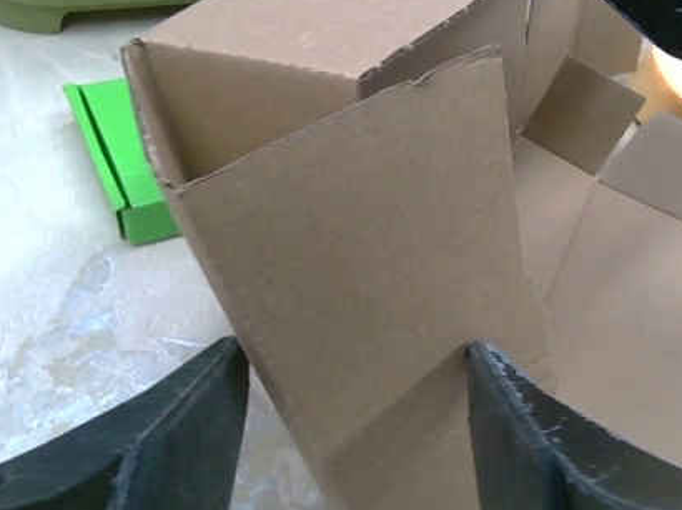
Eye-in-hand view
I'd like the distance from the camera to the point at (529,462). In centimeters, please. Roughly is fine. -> 9 centimeters
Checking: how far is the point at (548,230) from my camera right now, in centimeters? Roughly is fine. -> 36 centimeters
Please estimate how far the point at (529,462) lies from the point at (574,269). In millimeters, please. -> 282 millimeters
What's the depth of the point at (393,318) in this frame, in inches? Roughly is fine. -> 5 inches
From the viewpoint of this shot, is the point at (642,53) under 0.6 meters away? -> yes
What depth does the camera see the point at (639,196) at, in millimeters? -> 384 millimeters
